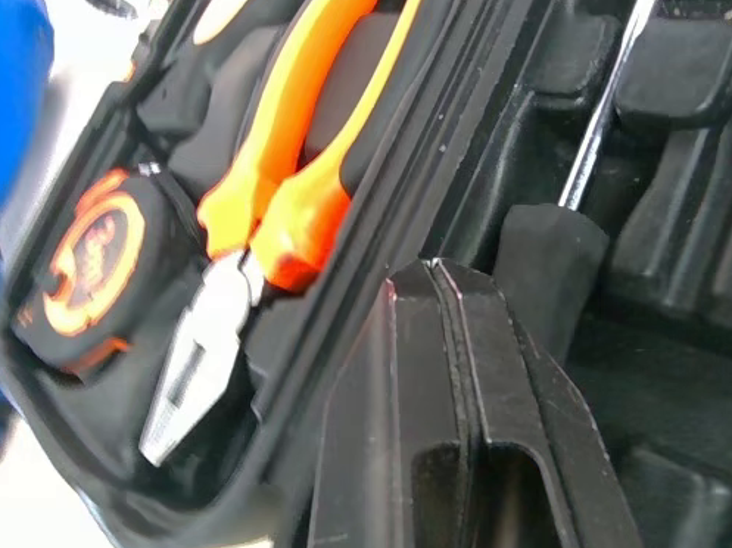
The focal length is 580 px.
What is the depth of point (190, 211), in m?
0.141
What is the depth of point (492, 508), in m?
0.062
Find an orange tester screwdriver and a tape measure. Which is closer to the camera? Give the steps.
Orange tester screwdriver: at (273, 218), depth ≈ 11.3 cm
Tape measure: at (125, 245), depth ≈ 14.3 cm
Compare the depths: 11.3 < 14.3
Answer: orange tester screwdriver
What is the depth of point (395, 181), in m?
0.100
